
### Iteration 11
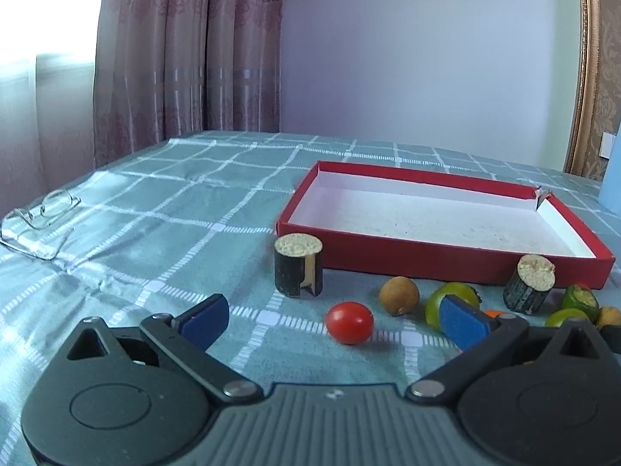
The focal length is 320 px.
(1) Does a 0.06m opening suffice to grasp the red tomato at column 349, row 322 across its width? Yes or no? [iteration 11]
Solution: yes

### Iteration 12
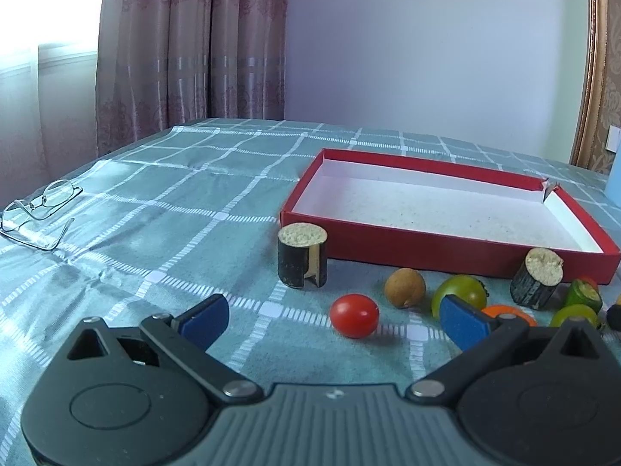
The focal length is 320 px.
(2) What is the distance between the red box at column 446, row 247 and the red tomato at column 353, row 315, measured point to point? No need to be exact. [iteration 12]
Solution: Close to 0.09m.
